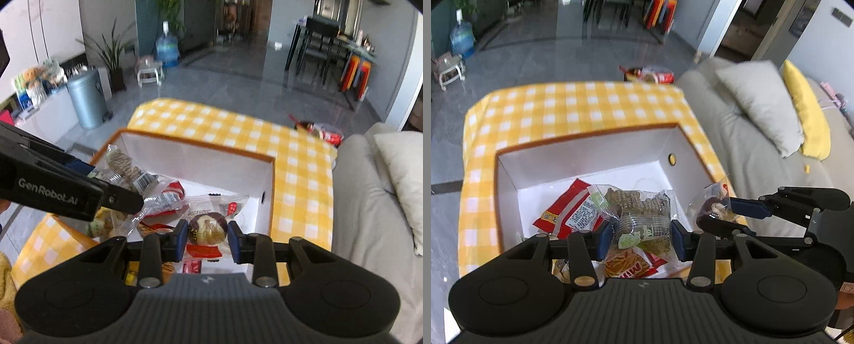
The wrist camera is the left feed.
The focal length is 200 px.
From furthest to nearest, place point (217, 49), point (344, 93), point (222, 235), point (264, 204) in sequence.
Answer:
point (217, 49) > point (344, 93) > point (264, 204) > point (222, 235)

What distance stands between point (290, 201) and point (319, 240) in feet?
0.338

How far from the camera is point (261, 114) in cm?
141.7

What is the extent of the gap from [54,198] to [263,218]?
0.906 feet

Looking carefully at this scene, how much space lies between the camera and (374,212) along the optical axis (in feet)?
1.310

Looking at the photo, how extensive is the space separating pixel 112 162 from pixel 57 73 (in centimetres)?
159.6

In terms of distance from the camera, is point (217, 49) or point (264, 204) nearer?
point (264, 204)

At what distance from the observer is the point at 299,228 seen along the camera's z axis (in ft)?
1.141

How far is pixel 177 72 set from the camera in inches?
77.71

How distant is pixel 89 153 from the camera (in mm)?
1067

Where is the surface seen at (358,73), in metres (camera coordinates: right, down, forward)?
(1.798, -1.265, 1.609)

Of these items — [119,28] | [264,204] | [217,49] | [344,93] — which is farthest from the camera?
[217,49]

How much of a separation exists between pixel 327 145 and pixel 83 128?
59.76 inches

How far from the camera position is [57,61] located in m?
0.990

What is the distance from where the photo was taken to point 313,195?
0.399 metres

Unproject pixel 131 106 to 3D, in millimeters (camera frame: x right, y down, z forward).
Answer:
(-622, -577, 1434)

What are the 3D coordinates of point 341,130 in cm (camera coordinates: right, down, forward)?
(113.4, -41.4, 138.8)

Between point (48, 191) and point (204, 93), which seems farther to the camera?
point (204, 93)

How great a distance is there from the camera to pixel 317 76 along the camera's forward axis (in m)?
2.310

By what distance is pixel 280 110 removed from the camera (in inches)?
58.51

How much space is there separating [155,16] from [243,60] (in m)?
1.349

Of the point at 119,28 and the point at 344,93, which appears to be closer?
the point at 119,28

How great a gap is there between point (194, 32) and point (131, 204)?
303.7 cm
